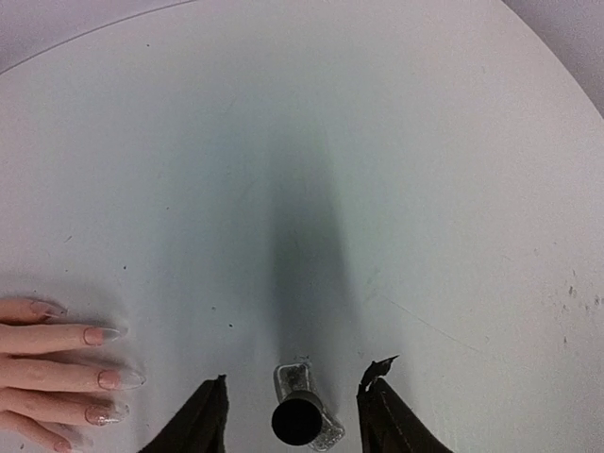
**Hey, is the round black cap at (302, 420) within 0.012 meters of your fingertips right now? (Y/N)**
N

